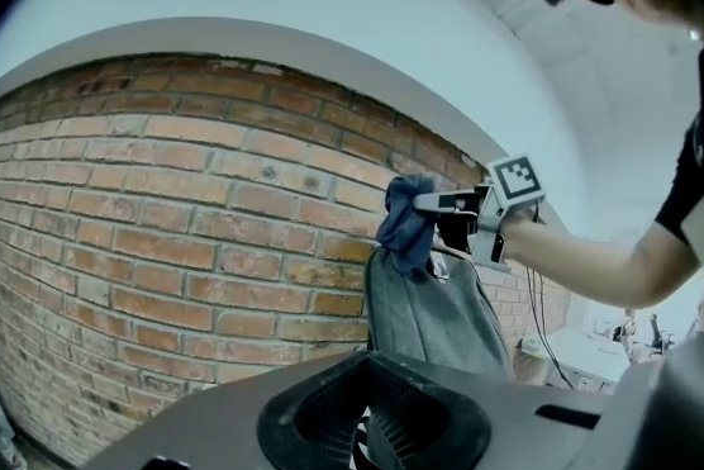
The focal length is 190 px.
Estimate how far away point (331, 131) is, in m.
0.362
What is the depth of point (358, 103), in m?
0.380
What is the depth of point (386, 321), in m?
0.259
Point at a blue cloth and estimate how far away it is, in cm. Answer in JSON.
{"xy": [405, 233], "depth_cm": 30.7}
